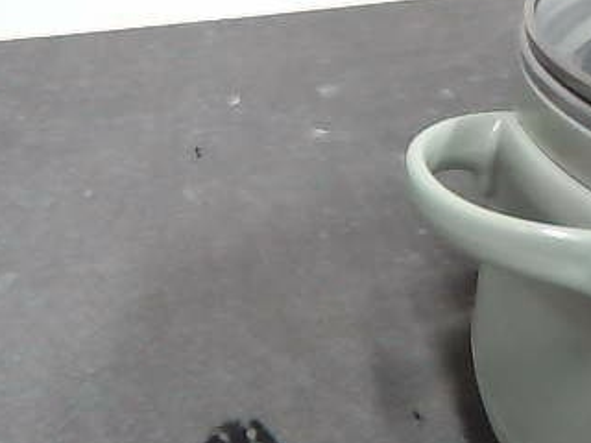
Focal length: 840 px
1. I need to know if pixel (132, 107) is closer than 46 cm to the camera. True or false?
False
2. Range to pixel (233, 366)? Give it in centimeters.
33.6 cm
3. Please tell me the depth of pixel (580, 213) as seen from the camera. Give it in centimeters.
19.2 cm
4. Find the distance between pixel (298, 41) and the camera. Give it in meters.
0.696 m
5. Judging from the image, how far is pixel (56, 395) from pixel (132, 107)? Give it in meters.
0.310 m
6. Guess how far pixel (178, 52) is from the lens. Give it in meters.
0.693 m
